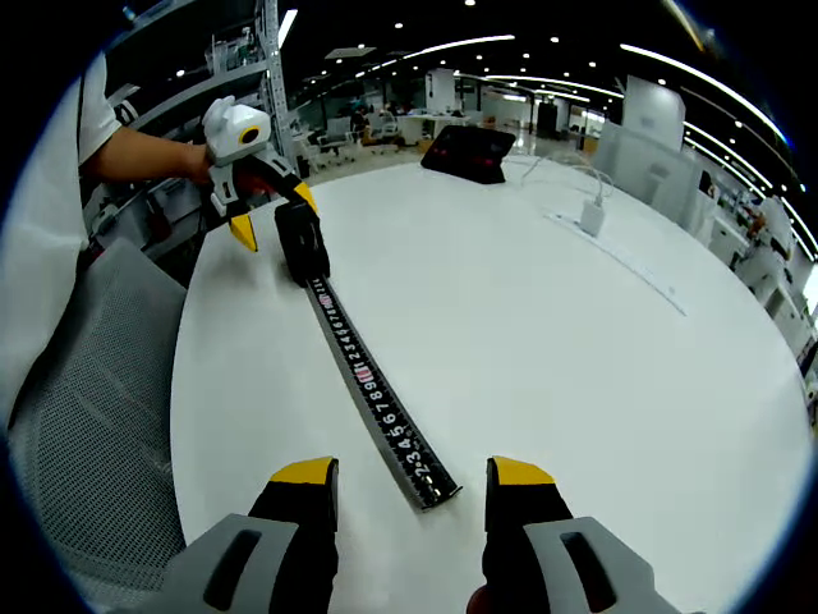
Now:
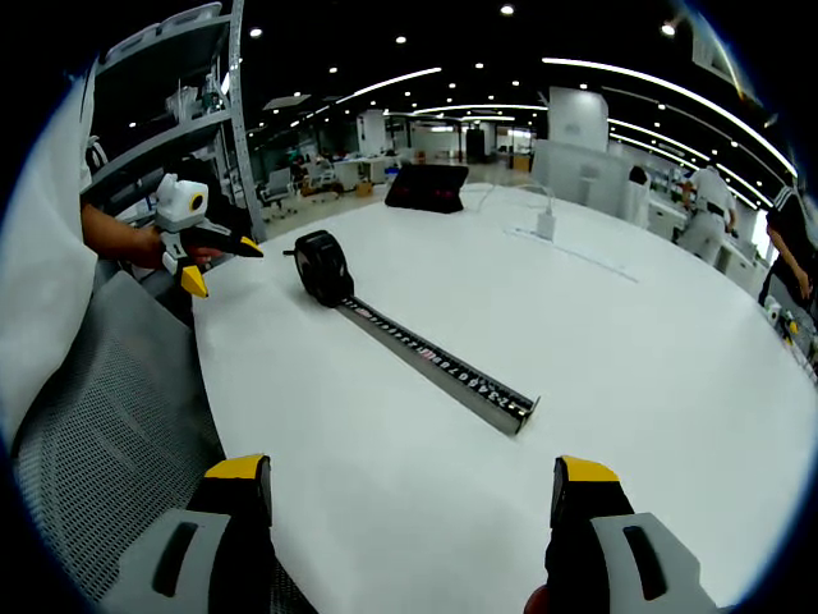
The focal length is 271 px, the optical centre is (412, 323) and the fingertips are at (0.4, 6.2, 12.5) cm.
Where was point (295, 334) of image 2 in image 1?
[261, 313]
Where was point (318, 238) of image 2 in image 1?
[299, 207]
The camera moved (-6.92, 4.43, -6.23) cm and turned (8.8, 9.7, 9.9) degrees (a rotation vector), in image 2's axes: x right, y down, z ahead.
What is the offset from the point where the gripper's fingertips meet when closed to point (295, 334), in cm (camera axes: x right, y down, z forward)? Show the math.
Same point in image 1: (261, 313)
Lens distortion: too large to triangulate
Depth by eye ~ 28.6 cm
Right of the camera ~ -13.2 cm
Down from the camera ~ 1.2 cm
From the fingertips = (right, down, depth) - fingertips = (-13.2, 1.2, 28.6) - (0.4, 6.2, 12.5) = (-13.6, -5.0, 16.1) cm
Would the fingertips close on that exact spot? no
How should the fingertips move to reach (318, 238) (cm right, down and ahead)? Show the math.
Same point in image 1: (299, 207)
Lens distortion: too large to triangulate
Depth by eye ~ 29.9 cm
Right of the camera ~ -11.2 cm
Down from the camera ~ -10.2 cm
From the fingertips = (right, down, depth) - fingertips = (-11.2, -10.2, 29.9) - (0.4, 6.2, 12.5) = (-11.6, -16.4, 17.4) cm
Would the fingertips close on that exact spot? no
